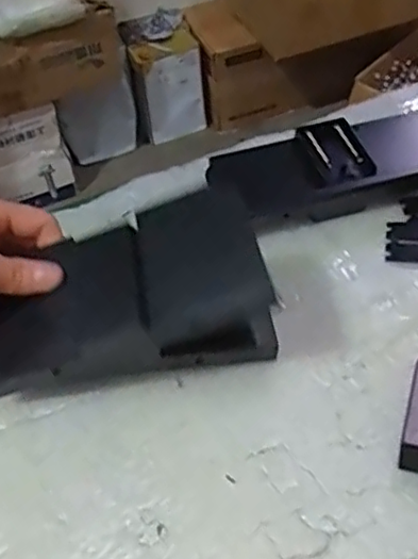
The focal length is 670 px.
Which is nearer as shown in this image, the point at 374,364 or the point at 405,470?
the point at 405,470

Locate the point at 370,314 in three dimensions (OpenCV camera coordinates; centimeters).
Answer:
(9.7, 2.1, 40.8)

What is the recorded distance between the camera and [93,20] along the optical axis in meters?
1.39

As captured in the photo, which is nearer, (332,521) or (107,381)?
(332,521)

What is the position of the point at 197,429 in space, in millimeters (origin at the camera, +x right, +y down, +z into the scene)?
(-7, 80, 366)

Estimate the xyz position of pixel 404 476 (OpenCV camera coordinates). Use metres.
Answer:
(0.096, 0.096, 0.341)

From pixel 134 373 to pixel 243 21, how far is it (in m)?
1.47

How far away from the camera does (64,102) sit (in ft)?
5.04

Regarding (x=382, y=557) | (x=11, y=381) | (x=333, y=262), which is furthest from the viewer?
(x=333, y=262)

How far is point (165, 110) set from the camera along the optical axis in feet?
5.69

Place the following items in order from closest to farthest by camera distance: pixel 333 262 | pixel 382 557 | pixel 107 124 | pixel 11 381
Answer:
1. pixel 382 557
2. pixel 11 381
3. pixel 333 262
4. pixel 107 124

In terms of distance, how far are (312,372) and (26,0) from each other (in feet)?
3.87

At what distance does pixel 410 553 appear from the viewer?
0.32 meters

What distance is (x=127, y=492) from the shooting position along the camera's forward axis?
0.34 m

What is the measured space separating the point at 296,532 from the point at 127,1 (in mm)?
1666

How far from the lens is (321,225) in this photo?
0.46 metres

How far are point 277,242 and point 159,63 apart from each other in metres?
1.32

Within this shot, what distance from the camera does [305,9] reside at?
1521mm

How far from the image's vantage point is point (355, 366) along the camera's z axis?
38.4 cm

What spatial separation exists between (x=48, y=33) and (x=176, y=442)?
3.977 ft

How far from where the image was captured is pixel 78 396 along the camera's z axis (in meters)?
0.38

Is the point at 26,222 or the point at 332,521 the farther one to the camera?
the point at 26,222

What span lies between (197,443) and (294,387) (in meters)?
0.06
